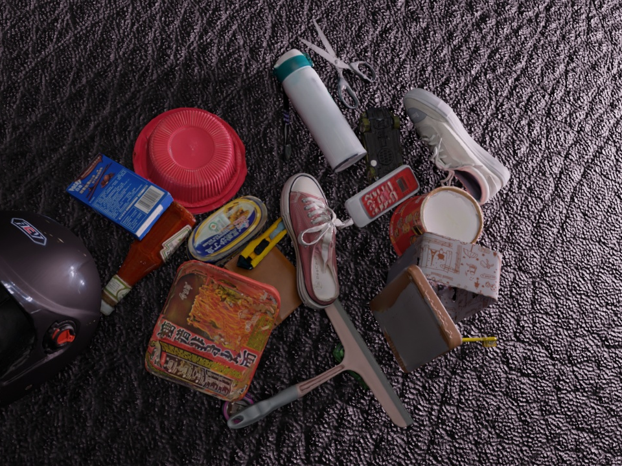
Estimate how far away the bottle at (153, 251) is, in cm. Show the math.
Opposite edges: (192, 215), (100, 308)
Physical size parallel to the image plane ≈ 20.7 cm
Size in the image = √((192 − 100)² + (308 − 215)²) = 131 px
Focal length ≈ 590 px
Distance from the camera = focal length × physical size ÷ size in the image = 590 × 20.7 ÷ 131 = 93.2 cm
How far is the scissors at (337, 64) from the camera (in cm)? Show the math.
Opposite edges: (313, 24), (375, 75)
Physical size parallel to the image plane ≈ 14.5 cm
Size in the image = √((375 − 313)² + (75 − 24)²) = 80 px
Distance from the camera = focal length × physical size ÷ size in the image = 590 × 14.5 ÷ 80 = 106.9 cm
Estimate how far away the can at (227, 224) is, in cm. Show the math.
Opposite edges: (191, 257), (262, 201)
Physical size parallel to the image plane ≈ 14.8 cm
Size in the image = √((262 − 191)² + (257 − 201)²) = 90 px
Distance from the camera = focal length × physical size ÷ size in the image = 590 × 14.8 ÷ 90 = 97.0 cm
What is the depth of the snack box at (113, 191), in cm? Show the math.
Opposite edges: (84, 170), (158, 218)
Physical size parallel to the image plane ≈ 14.1 cm
Size in the image = √((158 − 84)² + (218 − 170)²) = 88 px
Distance from the camera = focal length × physical size ÷ size in the image = 590 × 14.1 ÷ 88 = 94.5 cm
